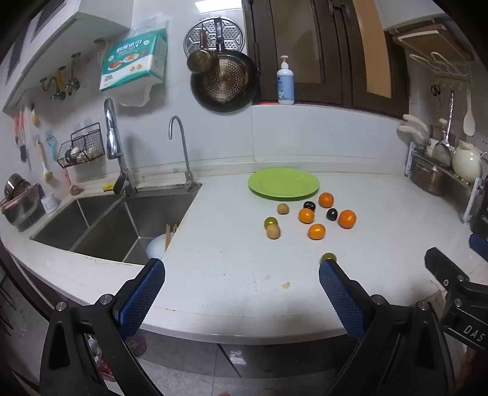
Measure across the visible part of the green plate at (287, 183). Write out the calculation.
Real span: about 21.7 cm
Opposite edges: (248, 183), (319, 183)
Span in pixels = 319 - 248 = 71 px
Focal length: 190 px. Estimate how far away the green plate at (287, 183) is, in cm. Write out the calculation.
Depth = focal length * real span / span in pixels = 190 * 21.7 / 71 = 58.1 cm
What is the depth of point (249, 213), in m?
0.45
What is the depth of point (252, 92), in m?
0.53
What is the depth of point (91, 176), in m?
0.73
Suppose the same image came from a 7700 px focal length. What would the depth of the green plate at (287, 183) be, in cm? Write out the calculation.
Depth = focal length * real span / span in pixels = 7700 * 21.7 / 71 = 2353.4 cm
